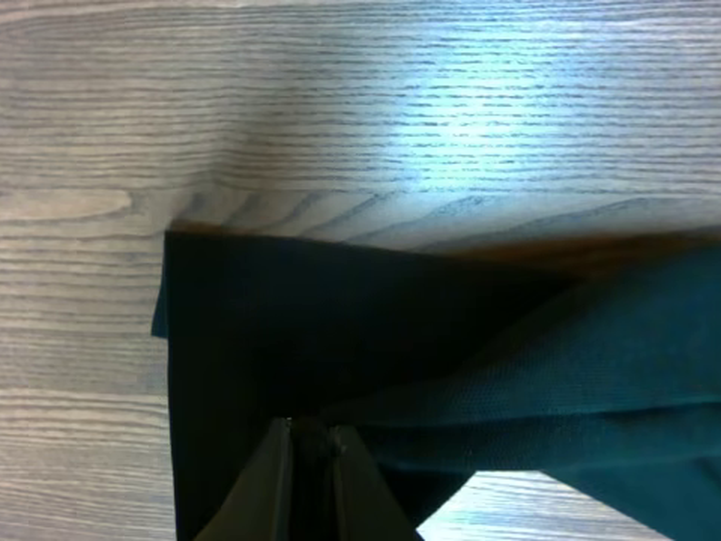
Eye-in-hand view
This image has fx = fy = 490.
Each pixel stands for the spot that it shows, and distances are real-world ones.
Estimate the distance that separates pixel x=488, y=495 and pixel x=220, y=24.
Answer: Going straight from pixel x=488, y=495 to pixel x=220, y=24 covers 30.3 centimeters.
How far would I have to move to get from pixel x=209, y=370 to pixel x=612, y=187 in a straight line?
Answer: Pixel x=612, y=187 lies at a distance from pixel x=209, y=370 of about 23.8 centimeters.
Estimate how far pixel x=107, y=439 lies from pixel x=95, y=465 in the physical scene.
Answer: From pixel x=95, y=465 to pixel x=107, y=439 it is 2.2 centimeters.
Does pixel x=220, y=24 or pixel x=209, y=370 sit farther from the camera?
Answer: Between pixel x=220, y=24 and pixel x=209, y=370, the more distant from the lens is pixel x=209, y=370.
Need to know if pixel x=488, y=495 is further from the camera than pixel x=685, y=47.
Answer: yes
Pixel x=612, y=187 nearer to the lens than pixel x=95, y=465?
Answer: yes
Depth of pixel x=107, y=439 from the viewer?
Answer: The distance between the lens and pixel x=107, y=439 is 29.1 centimeters.
